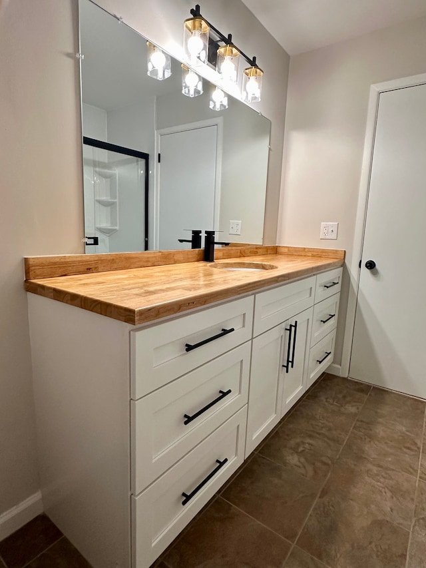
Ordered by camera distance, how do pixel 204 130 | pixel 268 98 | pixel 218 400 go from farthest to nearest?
pixel 268 98 → pixel 204 130 → pixel 218 400

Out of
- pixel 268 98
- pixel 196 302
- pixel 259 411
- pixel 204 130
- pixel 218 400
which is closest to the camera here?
pixel 196 302

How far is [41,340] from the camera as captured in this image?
39.6 inches

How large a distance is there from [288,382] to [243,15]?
6.58ft

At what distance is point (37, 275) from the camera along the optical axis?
1.03m

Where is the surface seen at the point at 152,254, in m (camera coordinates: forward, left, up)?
(1.43, 0.28, 0.13)

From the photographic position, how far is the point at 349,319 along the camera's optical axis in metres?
2.19

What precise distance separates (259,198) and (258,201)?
0.03 m

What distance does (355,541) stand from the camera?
1.08 m

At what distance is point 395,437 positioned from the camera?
1632 millimetres

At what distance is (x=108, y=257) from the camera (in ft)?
4.05

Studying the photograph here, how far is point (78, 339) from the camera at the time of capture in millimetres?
848

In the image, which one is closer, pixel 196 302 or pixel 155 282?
pixel 196 302

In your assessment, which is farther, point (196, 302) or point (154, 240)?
point (154, 240)

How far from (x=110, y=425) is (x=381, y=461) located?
1333 mm

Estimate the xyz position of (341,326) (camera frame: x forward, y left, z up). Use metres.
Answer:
(2.23, -0.92, -0.30)

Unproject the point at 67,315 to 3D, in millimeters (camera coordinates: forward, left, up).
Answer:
(870, 405, -87)

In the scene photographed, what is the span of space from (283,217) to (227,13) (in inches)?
50.2

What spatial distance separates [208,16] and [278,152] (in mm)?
983

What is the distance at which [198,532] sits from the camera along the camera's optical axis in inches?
43.2

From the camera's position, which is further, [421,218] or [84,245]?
[421,218]

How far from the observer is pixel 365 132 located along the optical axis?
2010mm

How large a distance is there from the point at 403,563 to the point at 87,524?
1.02m
